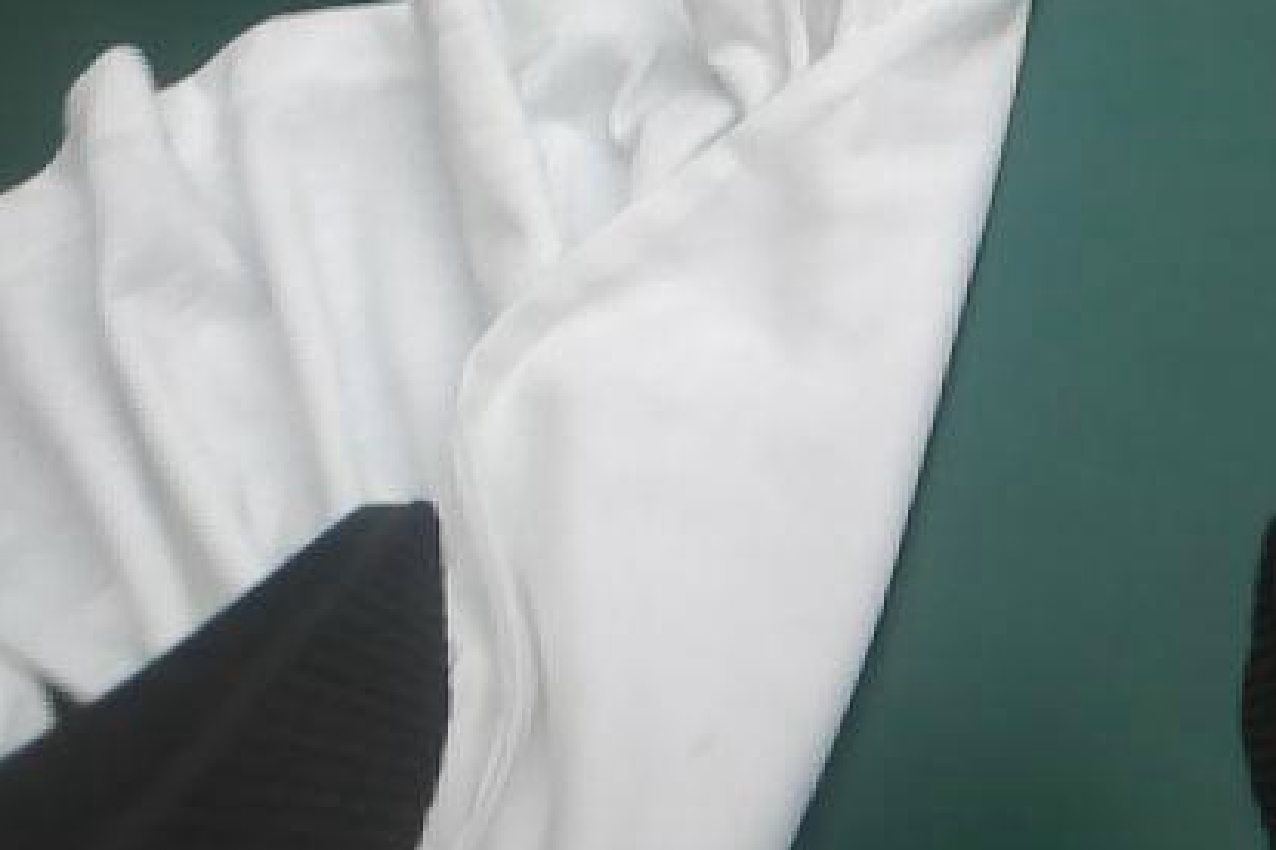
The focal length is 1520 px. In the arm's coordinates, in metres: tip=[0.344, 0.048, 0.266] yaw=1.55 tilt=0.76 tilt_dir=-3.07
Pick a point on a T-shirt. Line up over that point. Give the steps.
T-shirt: pixel (684, 323)
Where the gripper would land: (906, 759)
Error right in the image: about -0.044 m
Error up in the image: about 0.079 m
Image right, in the arm's axes = (cos(yaw), sin(yaw)) = (cos(1.55), sin(1.55)) = (0.021, 1.000)
Image up, in the arm's axes = (-sin(yaw), cos(yaw)) = (-1.000, 0.021)
Move = error right * image right + error up * image up = -0.044 * (0.021, 1.000) + 0.079 * (-1.000, 0.021) = (-0.080, -0.042) m
Goal = tip + move = (0.344, 0.048) + (-0.080, -0.042) = (0.264, 0.006) m
Length of the move = sqrt((-0.080)^2 + (-0.042)^2) = 0.090 m
Lined up before moving (within 0.02 m)? 0.090 >= 0.02, so no
